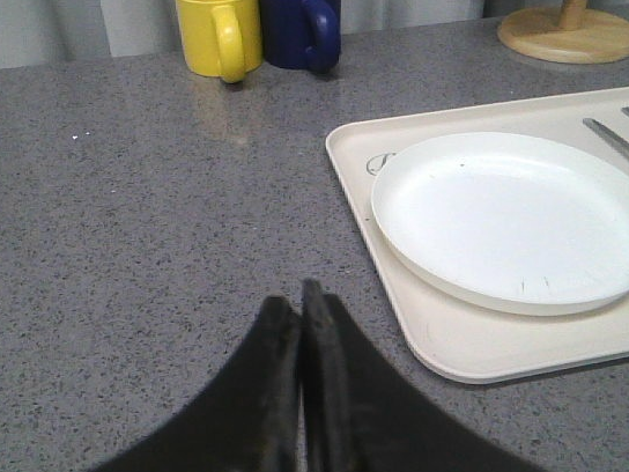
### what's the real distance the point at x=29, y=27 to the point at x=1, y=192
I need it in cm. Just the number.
27.9

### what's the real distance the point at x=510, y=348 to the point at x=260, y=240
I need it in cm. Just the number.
17.6

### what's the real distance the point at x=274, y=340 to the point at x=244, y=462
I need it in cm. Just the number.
3.5

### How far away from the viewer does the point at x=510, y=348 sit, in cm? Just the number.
32.4

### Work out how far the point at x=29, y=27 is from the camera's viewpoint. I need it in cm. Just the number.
62.9

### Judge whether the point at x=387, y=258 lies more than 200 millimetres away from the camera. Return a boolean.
true

